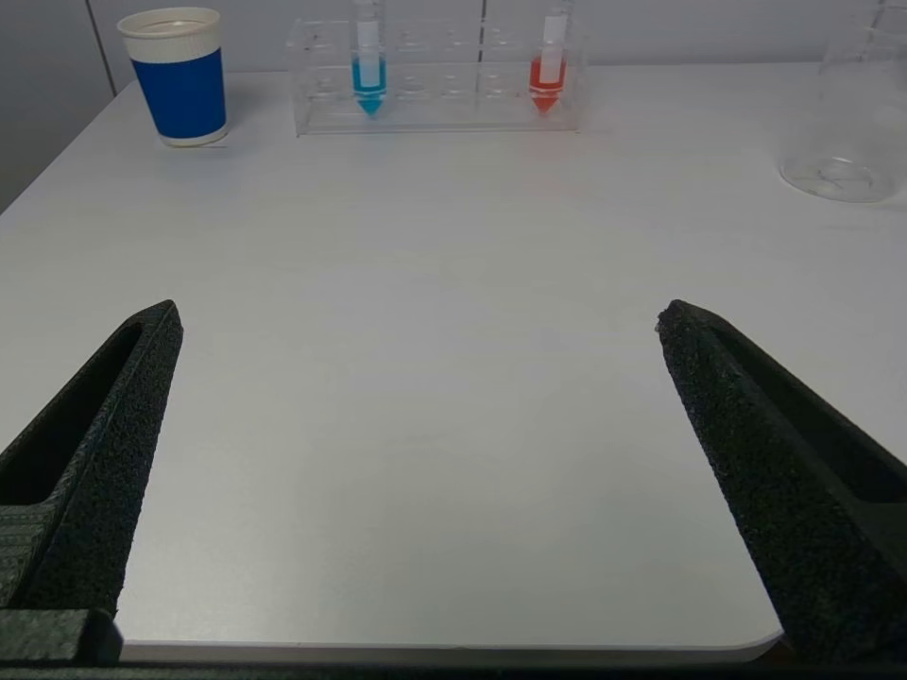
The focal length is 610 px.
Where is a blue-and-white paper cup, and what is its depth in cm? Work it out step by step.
Pixel: (171, 36)
Edge pixels: (139, 80), (222, 74)
Span in pixels = sqrt((222 - 139)^2 + (80 - 74)^2) = 83 px
Physical span ≈ 6.4 cm
Depth = focal length * physical span / span in pixels = 610 * 6.4 / 83 = 47.0 cm
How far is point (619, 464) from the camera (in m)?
0.26
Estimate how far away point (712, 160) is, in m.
0.46
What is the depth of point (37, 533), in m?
0.07
